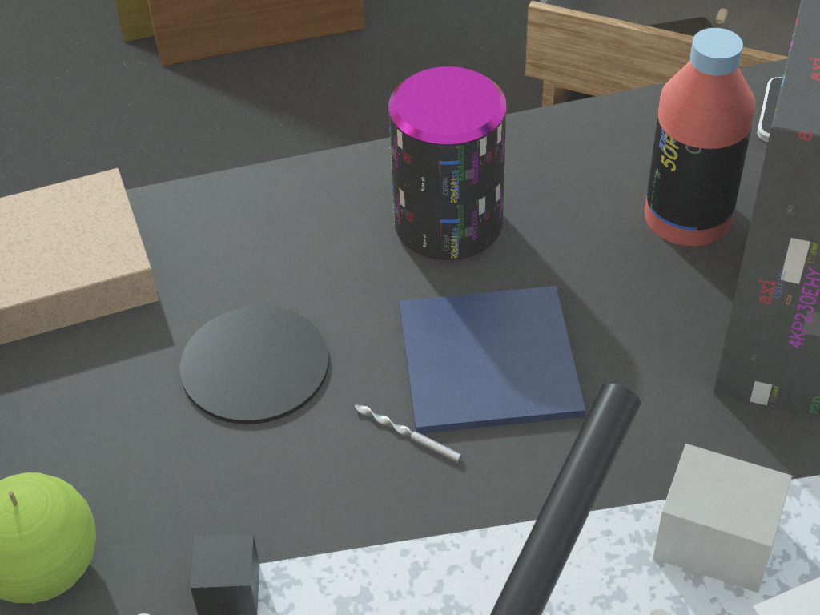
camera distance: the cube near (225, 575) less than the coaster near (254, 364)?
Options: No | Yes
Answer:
Yes
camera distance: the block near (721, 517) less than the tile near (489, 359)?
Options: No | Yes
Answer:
Yes
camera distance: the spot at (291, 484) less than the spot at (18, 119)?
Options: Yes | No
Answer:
Yes
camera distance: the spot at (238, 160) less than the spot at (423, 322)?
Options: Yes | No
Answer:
No
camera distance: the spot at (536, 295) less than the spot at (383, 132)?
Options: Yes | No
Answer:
Yes
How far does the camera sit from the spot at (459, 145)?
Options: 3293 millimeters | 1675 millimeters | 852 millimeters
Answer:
852 millimeters
